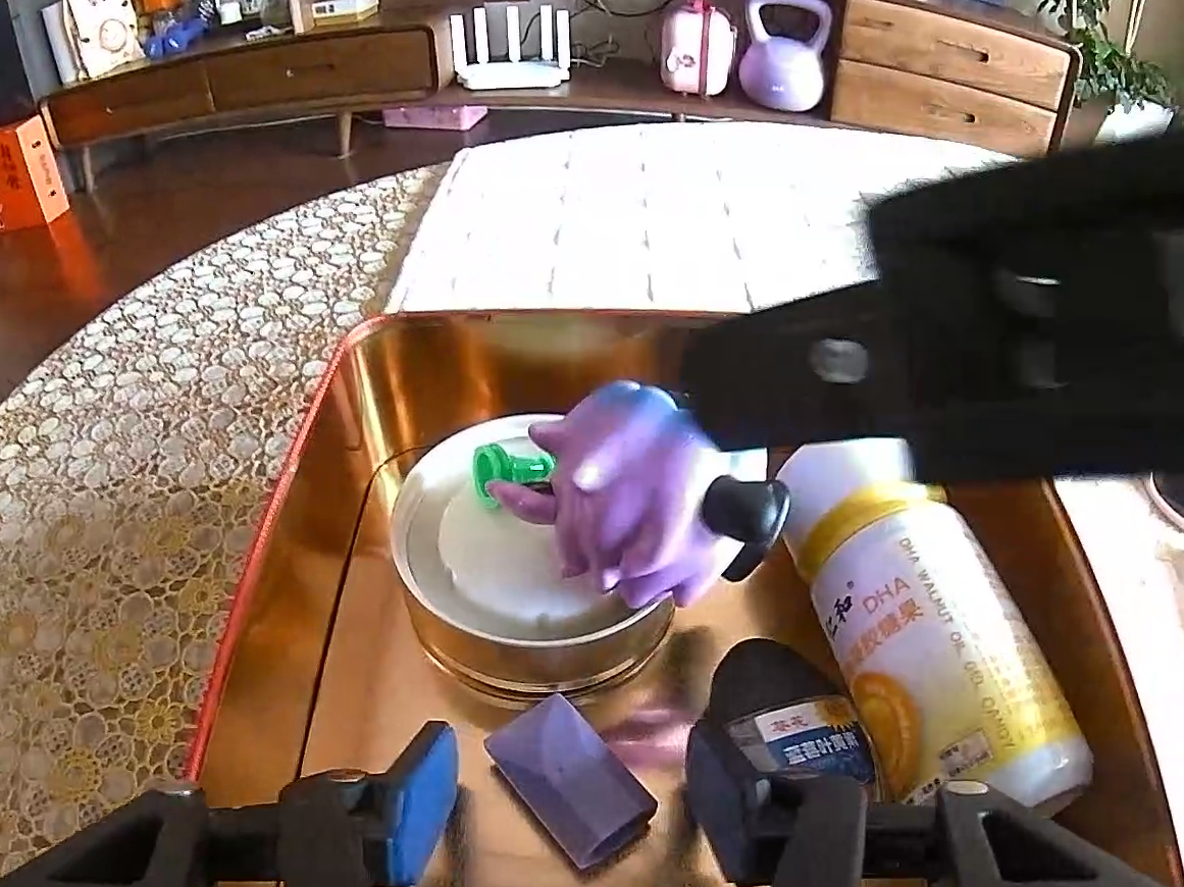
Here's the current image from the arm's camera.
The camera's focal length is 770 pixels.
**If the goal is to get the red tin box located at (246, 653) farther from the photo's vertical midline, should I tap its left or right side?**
right

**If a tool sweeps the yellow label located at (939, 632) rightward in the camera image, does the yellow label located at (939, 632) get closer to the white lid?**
no

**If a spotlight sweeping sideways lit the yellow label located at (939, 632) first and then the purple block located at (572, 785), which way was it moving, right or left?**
left

